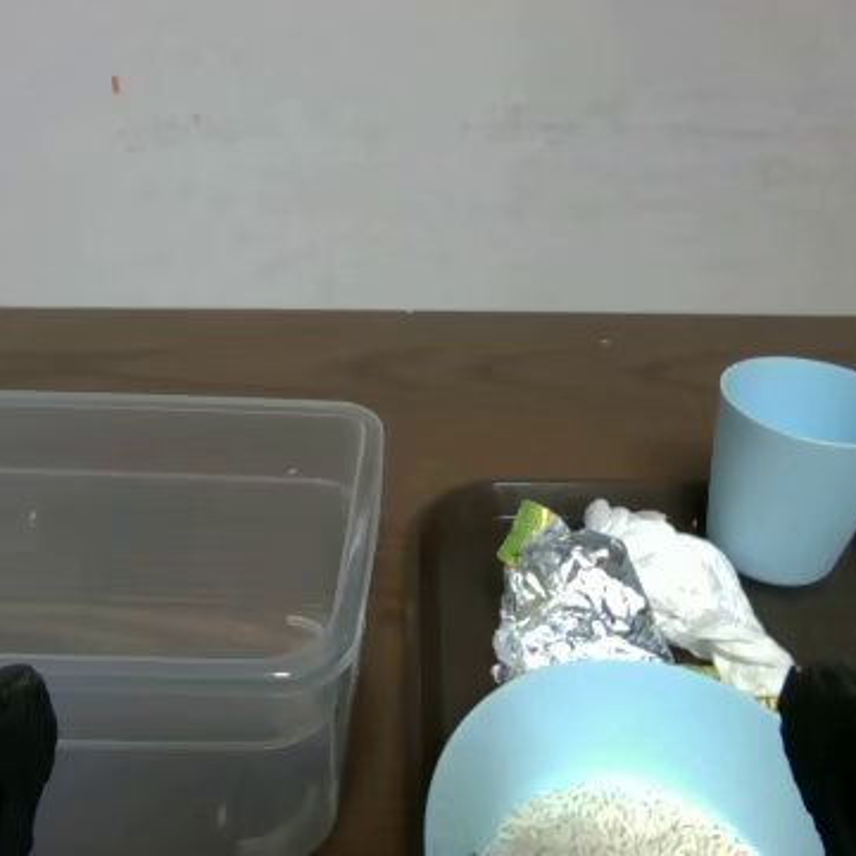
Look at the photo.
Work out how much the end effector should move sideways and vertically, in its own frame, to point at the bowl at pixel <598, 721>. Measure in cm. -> 5.7 centimeters right and 12.1 centimeters down
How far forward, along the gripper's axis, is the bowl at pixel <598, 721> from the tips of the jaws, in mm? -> approx. 110 millimeters
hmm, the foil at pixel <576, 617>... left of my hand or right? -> right
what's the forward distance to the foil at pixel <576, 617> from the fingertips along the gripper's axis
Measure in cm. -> approx. 16.2 centimeters
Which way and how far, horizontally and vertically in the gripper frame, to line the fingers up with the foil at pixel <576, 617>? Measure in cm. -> 5.9 centimeters right and 12.1 centimeters down
